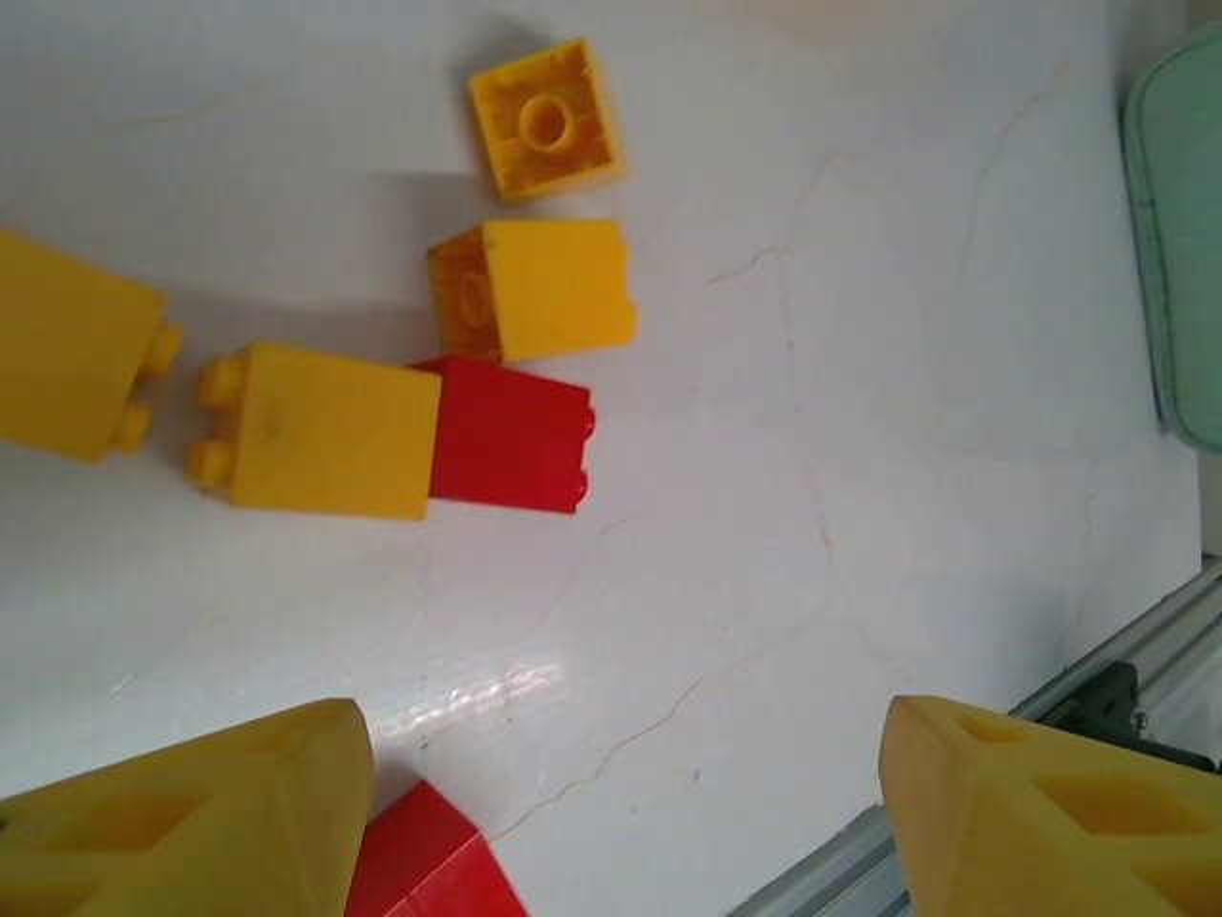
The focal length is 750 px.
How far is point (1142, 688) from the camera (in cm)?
48.9
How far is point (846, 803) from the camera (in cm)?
30.1
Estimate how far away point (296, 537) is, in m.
0.174
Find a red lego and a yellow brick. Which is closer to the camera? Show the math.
Red lego: pixel (516, 428), depth ≈ 17.2 cm
Yellow brick: pixel (83, 329), depth ≈ 12.3 cm
Compare the depths: 12.3 < 17.2
Closer: yellow brick
